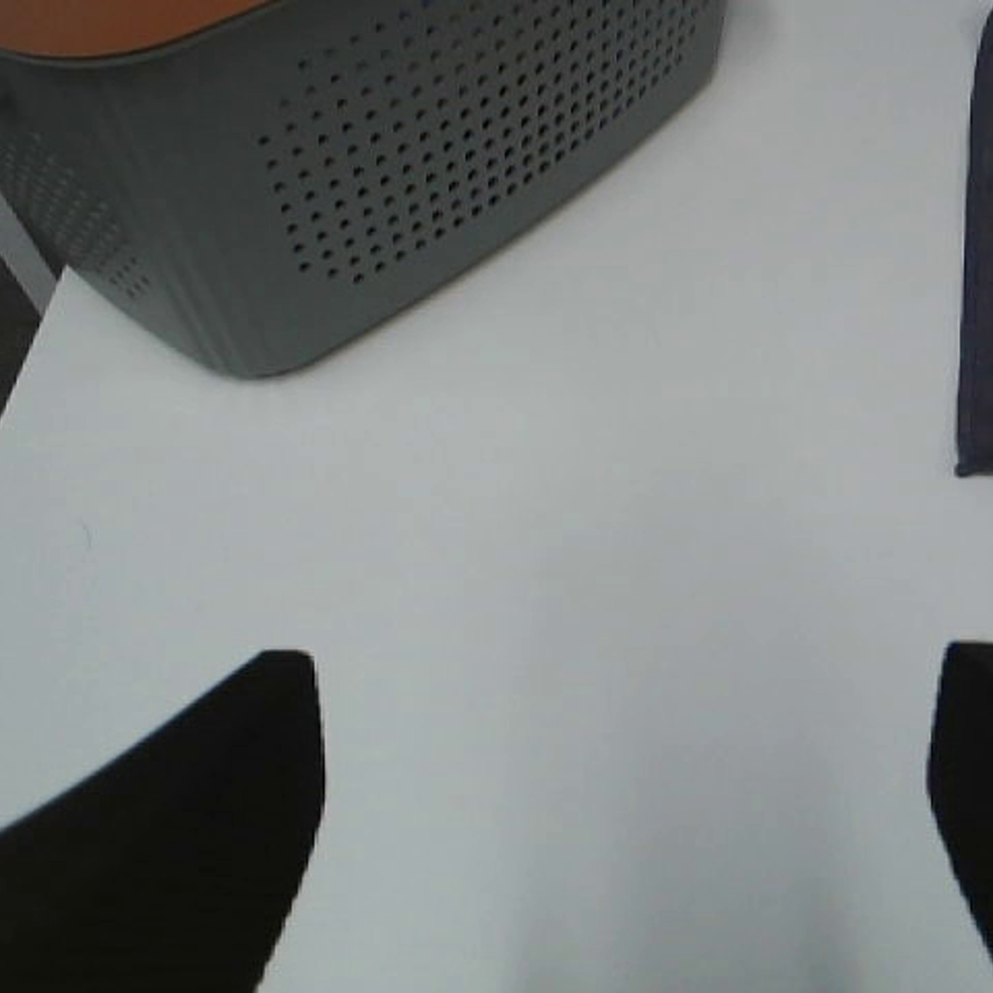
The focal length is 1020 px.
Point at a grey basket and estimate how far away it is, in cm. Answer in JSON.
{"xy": [267, 181], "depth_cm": 36.3}
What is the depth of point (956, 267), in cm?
49.4
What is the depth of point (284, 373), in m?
0.45
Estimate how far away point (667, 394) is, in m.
0.45
